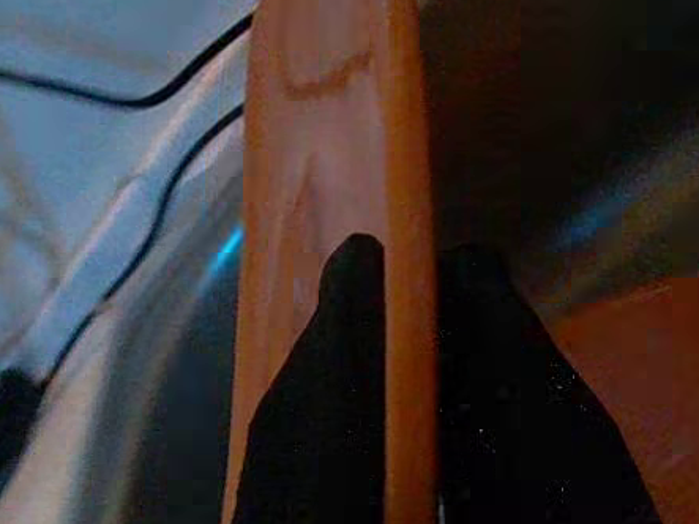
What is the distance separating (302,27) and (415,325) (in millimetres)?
126

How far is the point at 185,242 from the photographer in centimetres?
38.0

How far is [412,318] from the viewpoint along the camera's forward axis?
0.07 m

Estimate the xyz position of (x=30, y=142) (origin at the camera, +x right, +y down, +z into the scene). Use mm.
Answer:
(-197, -74, 391)

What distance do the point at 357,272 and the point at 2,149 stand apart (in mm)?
382

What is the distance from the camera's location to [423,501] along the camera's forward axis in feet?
0.21

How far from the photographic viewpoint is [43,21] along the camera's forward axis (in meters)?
0.34

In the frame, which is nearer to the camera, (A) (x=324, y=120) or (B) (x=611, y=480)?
(B) (x=611, y=480)

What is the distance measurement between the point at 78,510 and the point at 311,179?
9.79 inches

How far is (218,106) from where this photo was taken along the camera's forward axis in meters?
0.39

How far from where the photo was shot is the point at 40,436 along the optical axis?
0.44m

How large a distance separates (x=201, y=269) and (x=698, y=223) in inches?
10.17

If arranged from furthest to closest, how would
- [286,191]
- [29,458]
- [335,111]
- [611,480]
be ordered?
1. [29,458]
2. [286,191]
3. [335,111]
4. [611,480]

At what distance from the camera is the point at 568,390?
0.216 ft

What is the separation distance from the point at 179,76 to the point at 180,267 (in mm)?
109

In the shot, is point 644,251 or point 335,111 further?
point 644,251

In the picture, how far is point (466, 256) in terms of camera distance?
0.265ft

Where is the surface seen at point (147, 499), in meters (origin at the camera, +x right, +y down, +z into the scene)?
(-0.095, 0.112, 0.309)

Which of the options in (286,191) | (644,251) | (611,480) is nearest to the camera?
(611,480)

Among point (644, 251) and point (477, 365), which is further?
point (644, 251)

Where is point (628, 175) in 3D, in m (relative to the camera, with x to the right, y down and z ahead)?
(0.147, -0.045, 0.324)

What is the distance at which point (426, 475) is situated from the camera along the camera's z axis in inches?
2.54
